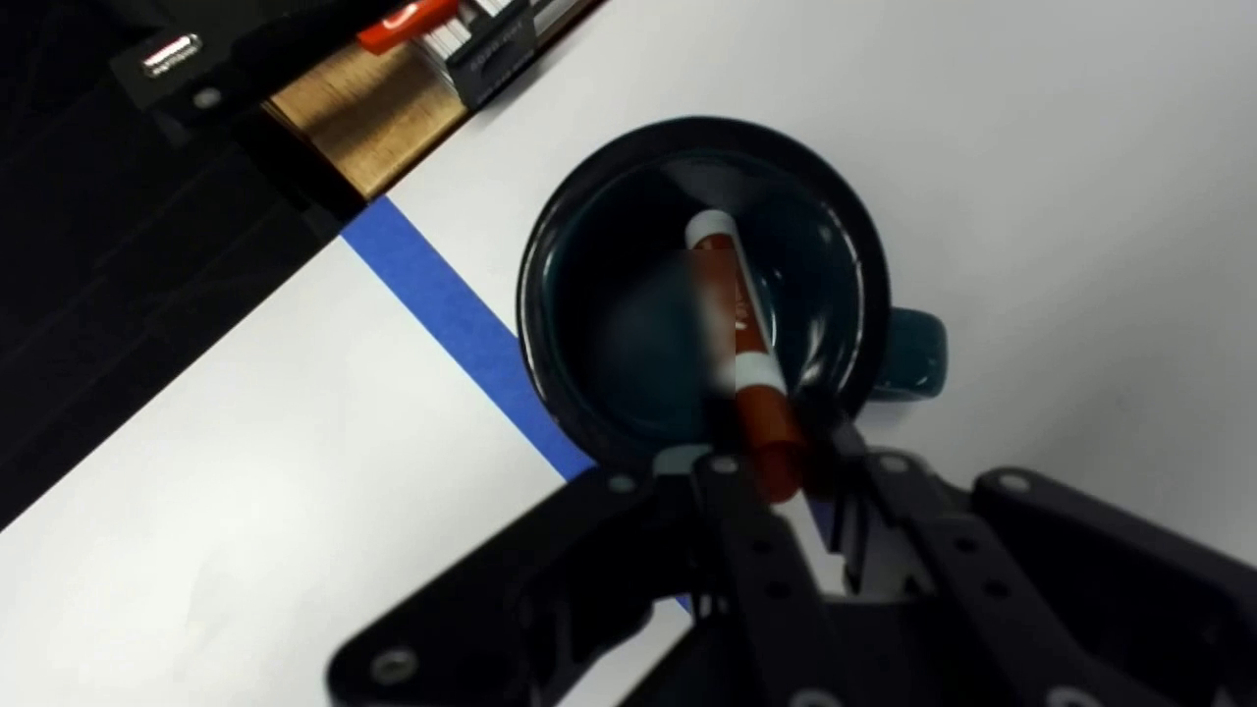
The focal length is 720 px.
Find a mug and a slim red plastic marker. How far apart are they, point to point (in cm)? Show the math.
Mug: at (604, 296), depth ≈ 27.2 cm
Slim red plastic marker: at (748, 369), depth ≈ 16.8 cm
Gap across the image ≈ 4.6 cm
Depth gap = 27.2 - 16.8 = 10.4 cm
Straight-line distance = √(gap across the image² + depth gap²) = √(4.6² + 10.4²) = 11.4 cm
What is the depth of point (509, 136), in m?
0.29
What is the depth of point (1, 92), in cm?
104.3
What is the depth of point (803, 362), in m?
0.22
